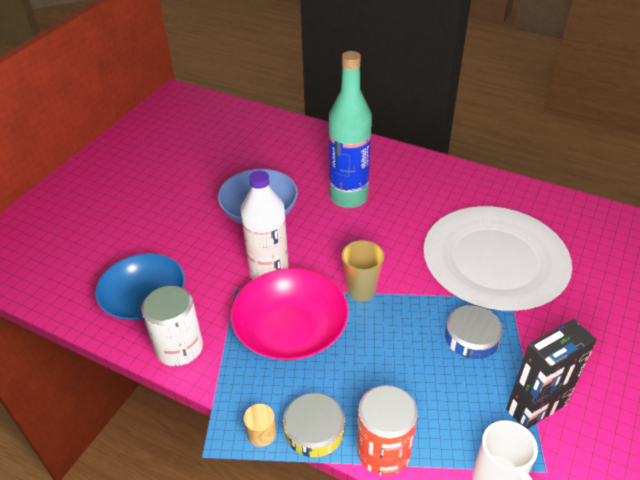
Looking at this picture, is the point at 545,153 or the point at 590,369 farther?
the point at 545,153

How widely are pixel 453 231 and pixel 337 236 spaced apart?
21.2 centimetres

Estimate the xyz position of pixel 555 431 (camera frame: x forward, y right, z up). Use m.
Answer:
(0.903, 0.330, -0.268)

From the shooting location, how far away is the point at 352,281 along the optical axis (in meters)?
1.042

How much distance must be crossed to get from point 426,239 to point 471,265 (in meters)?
0.092

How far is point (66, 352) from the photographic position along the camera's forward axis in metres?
1.566

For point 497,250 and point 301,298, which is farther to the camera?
point 497,250

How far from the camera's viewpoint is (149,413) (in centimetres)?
184.8

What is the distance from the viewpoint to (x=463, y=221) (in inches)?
47.11

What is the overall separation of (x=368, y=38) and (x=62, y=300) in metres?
1.515

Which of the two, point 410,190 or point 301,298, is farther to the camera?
point 410,190

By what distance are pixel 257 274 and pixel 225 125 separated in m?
0.490

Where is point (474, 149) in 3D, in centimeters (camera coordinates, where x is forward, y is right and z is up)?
(271.2, 65.0, 38.1)

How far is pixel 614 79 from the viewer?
8.743 ft

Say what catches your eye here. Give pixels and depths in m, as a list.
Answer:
- box (549, 373): 0.807 m
- bottle (264, 227): 1.011 m

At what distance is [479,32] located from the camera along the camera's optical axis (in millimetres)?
3450

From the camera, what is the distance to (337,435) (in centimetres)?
86.9

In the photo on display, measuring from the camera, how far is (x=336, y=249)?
1166 mm
